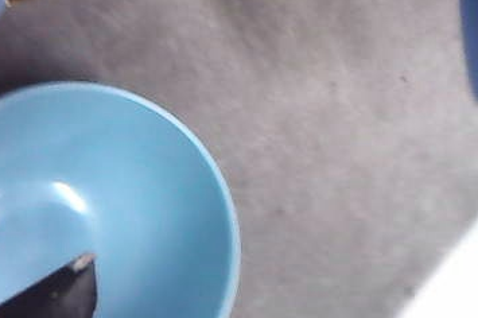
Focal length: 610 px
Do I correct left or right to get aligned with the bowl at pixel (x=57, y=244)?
left
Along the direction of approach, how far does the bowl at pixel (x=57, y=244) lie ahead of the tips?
11.6 cm
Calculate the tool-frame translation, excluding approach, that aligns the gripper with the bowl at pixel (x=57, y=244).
left: 10.0 cm, then down: 6.5 cm
